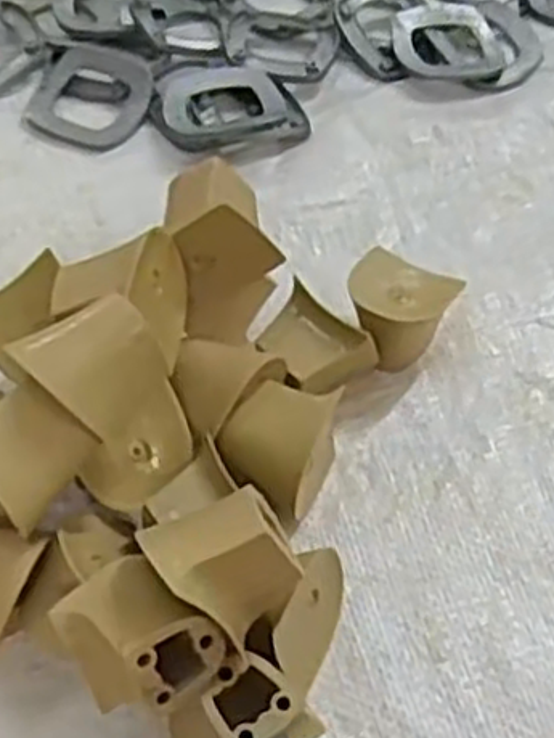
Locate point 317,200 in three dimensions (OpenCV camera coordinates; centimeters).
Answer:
(2.0, -8.3, 52.3)

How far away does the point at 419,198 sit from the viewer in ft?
1.724

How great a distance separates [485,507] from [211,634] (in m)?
0.137

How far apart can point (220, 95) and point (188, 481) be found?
0.262 meters

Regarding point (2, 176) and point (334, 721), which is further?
point (2, 176)

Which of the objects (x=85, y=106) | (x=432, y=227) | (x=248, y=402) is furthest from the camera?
(x=85, y=106)

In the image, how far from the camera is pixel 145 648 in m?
0.317

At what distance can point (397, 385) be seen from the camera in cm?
45.6

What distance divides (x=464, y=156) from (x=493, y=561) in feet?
0.773

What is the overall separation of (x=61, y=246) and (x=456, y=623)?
0.255 metres

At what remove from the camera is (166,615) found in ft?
1.070

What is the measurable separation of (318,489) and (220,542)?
108 millimetres

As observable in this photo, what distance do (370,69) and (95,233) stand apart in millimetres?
187

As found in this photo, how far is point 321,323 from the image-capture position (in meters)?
0.432

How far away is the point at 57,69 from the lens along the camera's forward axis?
1.916 feet

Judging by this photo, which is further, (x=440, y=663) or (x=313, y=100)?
(x=313, y=100)

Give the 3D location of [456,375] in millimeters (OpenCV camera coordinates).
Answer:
(79, 3, 458)

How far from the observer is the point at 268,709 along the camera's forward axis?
0.333 metres

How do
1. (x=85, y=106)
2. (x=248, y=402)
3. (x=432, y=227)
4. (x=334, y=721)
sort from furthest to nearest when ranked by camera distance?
(x=85, y=106) > (x=432, y=227) > (x=248, y=402) > (x=334, y=721)

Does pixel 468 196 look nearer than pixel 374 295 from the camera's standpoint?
No

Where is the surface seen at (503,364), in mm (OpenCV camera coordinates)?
(100, -2, 461)

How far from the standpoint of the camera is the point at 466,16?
602 millimetres

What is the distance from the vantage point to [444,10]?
0.602 meters
